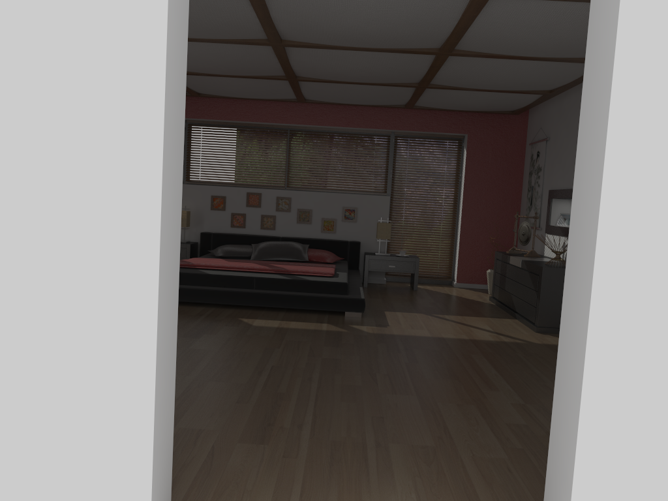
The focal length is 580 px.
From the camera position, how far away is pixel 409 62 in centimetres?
513

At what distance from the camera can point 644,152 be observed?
1.56m

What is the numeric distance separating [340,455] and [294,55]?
3.77 m

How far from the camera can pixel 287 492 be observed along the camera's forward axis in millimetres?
2163

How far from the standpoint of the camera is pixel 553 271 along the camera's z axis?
529 cm

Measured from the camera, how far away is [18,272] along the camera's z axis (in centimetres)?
163

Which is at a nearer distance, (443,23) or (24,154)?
(24,154)

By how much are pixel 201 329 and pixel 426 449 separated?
2.55m

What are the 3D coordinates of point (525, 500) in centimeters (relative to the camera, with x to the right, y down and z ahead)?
(73, 96, 221)

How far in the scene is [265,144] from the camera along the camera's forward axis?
810 centimetres

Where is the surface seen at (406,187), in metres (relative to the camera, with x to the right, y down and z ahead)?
(1.02, -0.88, 8.12)

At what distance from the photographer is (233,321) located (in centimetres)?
502

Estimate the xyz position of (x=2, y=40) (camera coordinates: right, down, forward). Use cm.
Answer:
(-90, -57, 157)

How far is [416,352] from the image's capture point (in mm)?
4339

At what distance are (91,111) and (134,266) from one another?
0.44 meters

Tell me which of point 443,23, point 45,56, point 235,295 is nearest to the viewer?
point 45,56

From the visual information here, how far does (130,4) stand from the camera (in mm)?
1556

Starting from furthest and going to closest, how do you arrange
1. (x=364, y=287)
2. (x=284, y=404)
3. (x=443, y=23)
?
1. (x=364, y=287)
2. (x=443, y=23)
3. (x=284, y=404)

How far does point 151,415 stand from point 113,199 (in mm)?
623

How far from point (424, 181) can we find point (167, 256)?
6.72m

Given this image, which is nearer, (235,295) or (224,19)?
(224,19)

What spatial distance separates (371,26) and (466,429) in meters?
2.74

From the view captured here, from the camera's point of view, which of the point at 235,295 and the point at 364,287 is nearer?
the point at 235,295
